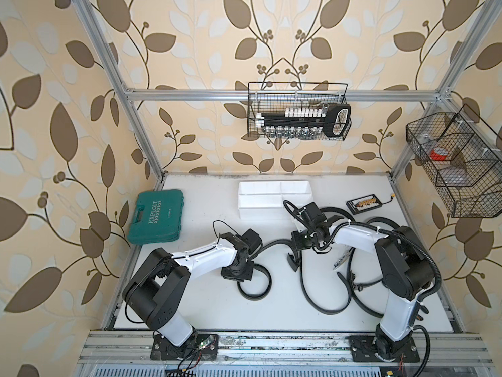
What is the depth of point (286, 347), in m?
0.766
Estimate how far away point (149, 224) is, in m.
0.989
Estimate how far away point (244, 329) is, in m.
0.794
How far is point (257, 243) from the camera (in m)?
0.757
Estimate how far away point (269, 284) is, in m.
0.853
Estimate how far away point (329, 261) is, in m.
0.937
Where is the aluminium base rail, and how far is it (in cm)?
(236, 350), 76.5 cm
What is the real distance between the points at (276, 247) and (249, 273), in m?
0.209
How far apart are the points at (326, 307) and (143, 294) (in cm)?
59.9
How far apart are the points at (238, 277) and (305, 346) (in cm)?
29.8
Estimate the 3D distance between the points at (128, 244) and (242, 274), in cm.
53.3
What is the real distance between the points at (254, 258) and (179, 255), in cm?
44.5
